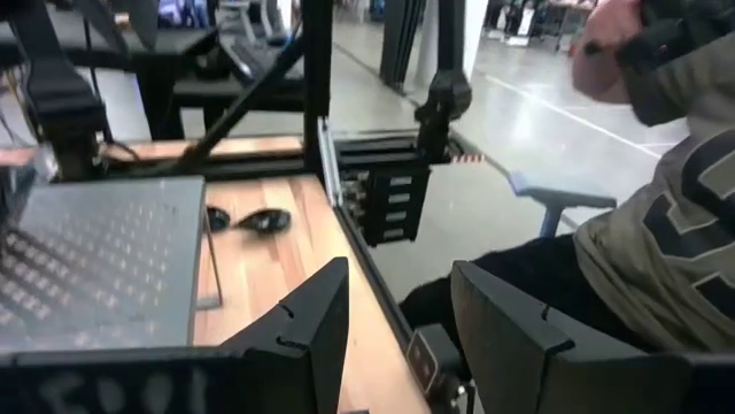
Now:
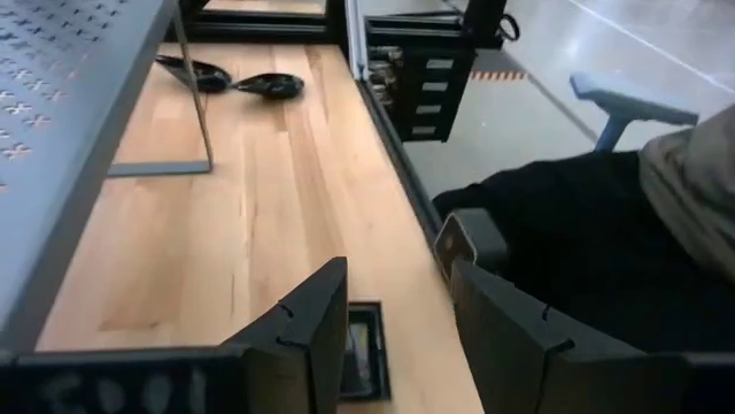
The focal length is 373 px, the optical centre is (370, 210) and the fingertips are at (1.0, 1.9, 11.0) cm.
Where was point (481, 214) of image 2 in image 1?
[438, 329]
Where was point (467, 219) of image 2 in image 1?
[428, 334]
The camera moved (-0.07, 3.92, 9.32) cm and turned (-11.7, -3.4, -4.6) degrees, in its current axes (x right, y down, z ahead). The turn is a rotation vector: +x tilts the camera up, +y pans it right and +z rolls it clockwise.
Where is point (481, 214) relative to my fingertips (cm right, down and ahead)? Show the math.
Match in image 1: (438, 329)
Lens distortion: small
Corrected for the turn = (438, 329) rotated by (11.7, 3.4, 4.6) degrees = (451, 256)
Parallax in y = 256 - 214 = 42 px
Pixels from centre = 256 - 210 = 46 px
Depth = (focal length * move down - pixels from centre * move ahead) / parallax = (373 * 3.92 - 46 * 9.32) / 42 = (1462.16 - 428.72) / 42 = 1033.44 / 42 = 24.6 cm
Right of the camera = (x - centre x) * depth / focal length = (481 - 370) * 24.6 / 373 = 7.3 cm
Down from the camera = (y - centre y) * depth / focal length = (214 - 210) * 24.6 / 373 = 0.3 cm
Offset = (right, down, depth) - fingertips = (7.3, 0.3, 24.6) - (1.0, 1.9, 11.0) = (6.3, -1.6, 13.6) cm
Between the fingers? no
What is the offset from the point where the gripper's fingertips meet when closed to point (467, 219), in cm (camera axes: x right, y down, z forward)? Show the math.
Match in image 1: (428, 334)
Lens distortion: small
Corrected for the turn = (428, 334) rotated by (11.7, 3.4, 4.6) degrees = (441, 259)
Parallax in y = 259 - 219 = 40 px
Pixels from centre = 259 - 210 = 49 px
Depth = (focal length * move down - pixels from centre * move ahead) / parallax = (373 * 3.92 - 49 * 9.32) / 40 = (1462.16 - 456.68) / 40 = 1005.48 / 40 = 25.1 cm
Right of the camera = (x - centre x) * depth / focal length = (467 - 370) * 25.1 / 373 = 6.5 cm
Down from the camera = (y - centre y) * depth / focal length = (219 - 210) * 25.1 / 373 = 0.6 cm
Offset = (right, down, depth) - fingertips = (6.5, 0.6, 25.1) - (1.0, 1.9, 11.0) = (5.5, -1.3, 14.1) cm
Between the fingers? no
